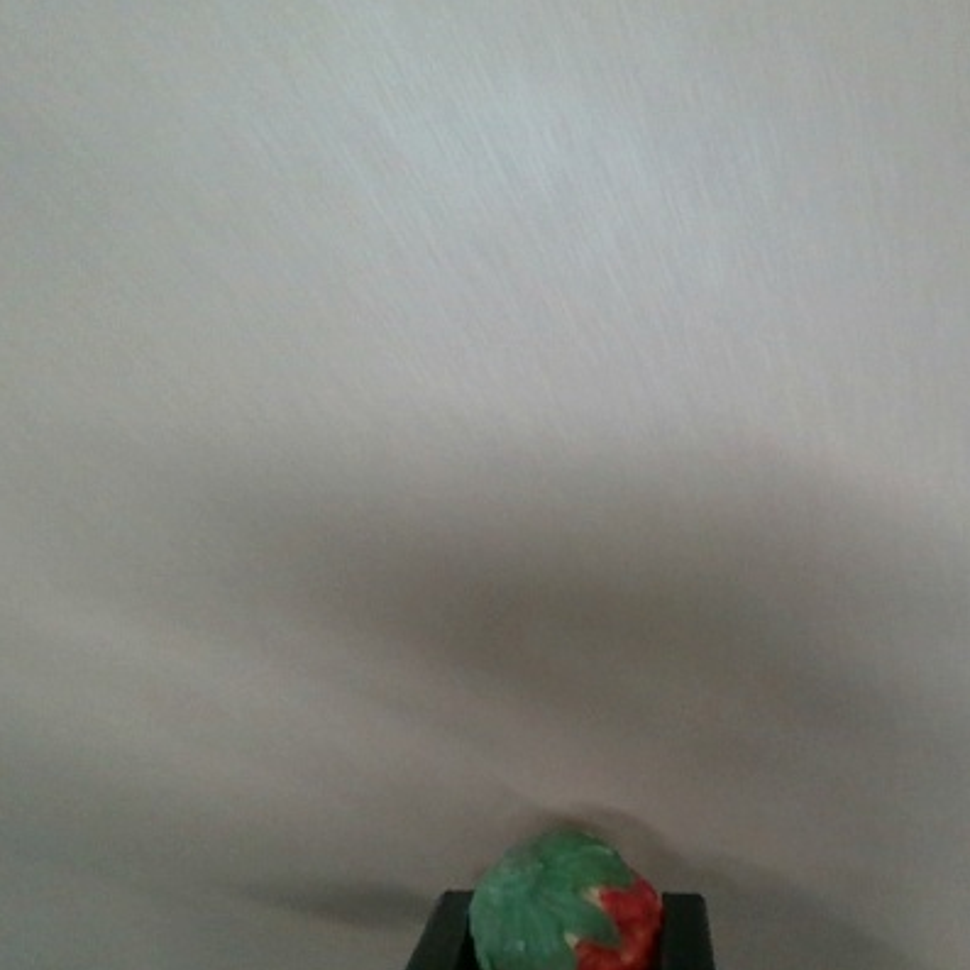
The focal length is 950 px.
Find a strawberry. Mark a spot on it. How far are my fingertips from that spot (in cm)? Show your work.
Where the fingertips would meet: pixel (569, 949), depth ≈ 16.4 cm
Strawberry: pixel (563, 917), depth ≈ 13.4 cm
Forward = object depth - fingertip depth = 13.4 - 16.4 = -3.0 cm
Right of the fingertips ≈ 0.1 cm
Down from the fingertips ≈ -1.6 cm
Total distance = √(forward² + right² + down²) = √((-3.0)² + 0.1² + (-1.6)²) = 3.4 cm
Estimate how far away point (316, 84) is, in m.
0.14
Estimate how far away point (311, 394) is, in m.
0.15
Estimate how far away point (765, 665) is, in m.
0.16
